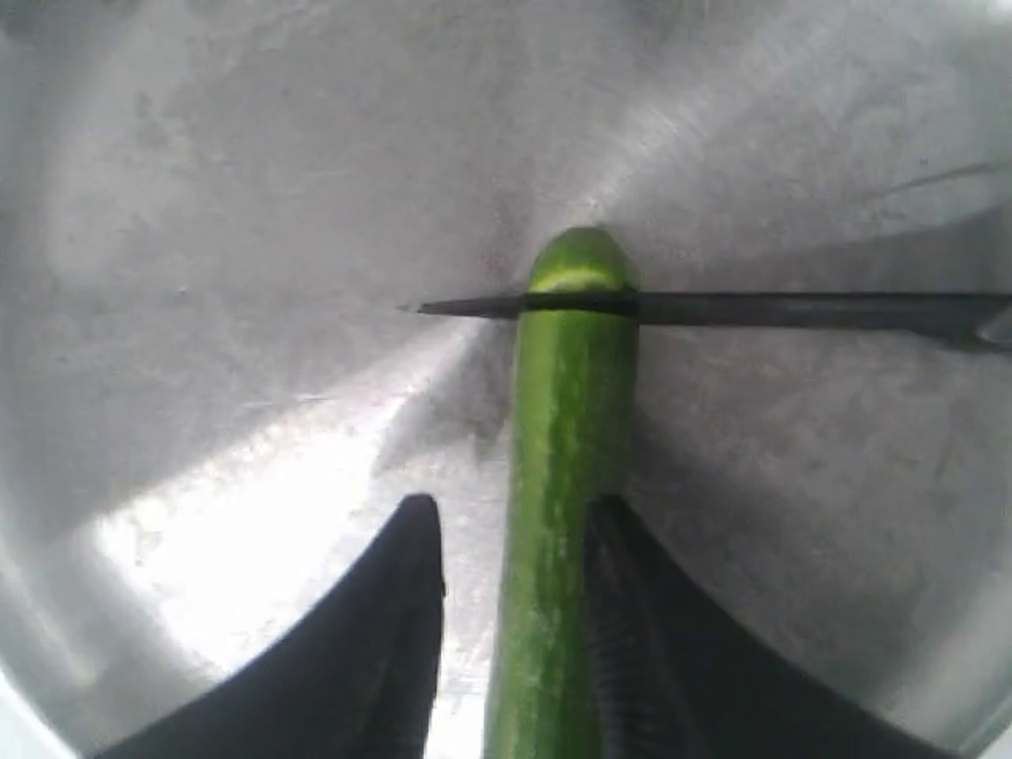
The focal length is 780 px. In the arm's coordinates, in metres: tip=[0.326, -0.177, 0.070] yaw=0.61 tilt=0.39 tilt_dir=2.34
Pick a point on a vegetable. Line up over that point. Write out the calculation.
Vegetable: pixel (574, 364)
Where the gripper would land: (523, 502)
Gap right in the image ≈ 0.011 m
Gap up in the image ≈ 0.029 m
Image right, in the arm's axes = (cos(yaw), sin(yaw)) = (cos(0.61), sin(0.61)) = (0.820, 0.573)
Image up, in the arm's axes = (-sin(yaw), cos(yaw)) = (-0.573, 0.820)
Move = gap right × image right + gap up × image up = 0.011 × (0.820, 0.573) + 0.029 × (-0.573, 0.820) = (-0.008, 0.030) m
New position = tip + move = (0.326, -0.177) + (-0.008, 0.030) = (0.318, -0.147) m
Distance to move = √((-0.008)² + 0.030²) = 0.031 m
Already lined up (within 0.02 m)? 0.031 ≥ 0.02, so no
